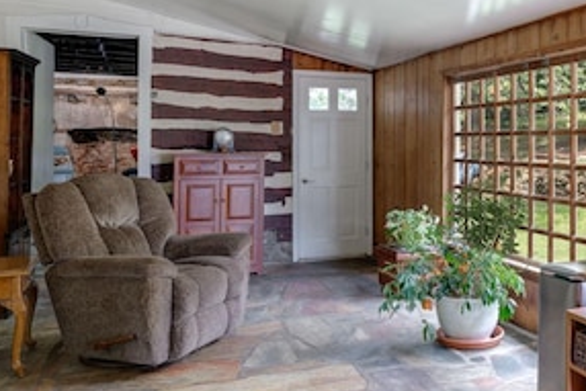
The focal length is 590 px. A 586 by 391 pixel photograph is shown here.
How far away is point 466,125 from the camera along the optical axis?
4527 mm

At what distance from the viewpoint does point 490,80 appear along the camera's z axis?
413 cm

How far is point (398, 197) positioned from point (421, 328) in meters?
2.00

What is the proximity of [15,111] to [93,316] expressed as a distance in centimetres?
219

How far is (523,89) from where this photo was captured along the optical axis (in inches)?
146

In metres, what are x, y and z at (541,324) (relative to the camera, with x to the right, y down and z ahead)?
(1.21, 0.63, 2.69)

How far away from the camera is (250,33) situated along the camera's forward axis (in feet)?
20.0

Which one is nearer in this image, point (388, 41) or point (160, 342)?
point (160, 342)

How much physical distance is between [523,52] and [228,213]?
3.22 meters

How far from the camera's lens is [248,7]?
4819mm

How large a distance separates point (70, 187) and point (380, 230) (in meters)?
3.25

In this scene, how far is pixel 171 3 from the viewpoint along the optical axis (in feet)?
18.0

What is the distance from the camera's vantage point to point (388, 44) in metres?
4.83

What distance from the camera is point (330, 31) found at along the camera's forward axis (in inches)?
195

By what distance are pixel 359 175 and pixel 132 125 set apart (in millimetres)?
3458

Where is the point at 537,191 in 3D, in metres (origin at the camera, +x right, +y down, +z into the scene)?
(1.58, -0.03, 3.54)

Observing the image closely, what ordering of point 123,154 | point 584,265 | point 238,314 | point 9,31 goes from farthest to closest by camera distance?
point 123,154, point 9,31, point 238,314, point 584,265

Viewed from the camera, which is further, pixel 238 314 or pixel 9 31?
pixel 9 31

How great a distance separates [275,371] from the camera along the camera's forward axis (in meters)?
3.35

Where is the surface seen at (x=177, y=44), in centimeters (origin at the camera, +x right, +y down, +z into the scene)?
(-107, -151, 615)

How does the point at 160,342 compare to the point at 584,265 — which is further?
the point at 160,342

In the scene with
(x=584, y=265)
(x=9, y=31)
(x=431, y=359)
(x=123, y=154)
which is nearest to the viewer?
(x=584, y=265)

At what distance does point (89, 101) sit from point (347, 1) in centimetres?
541
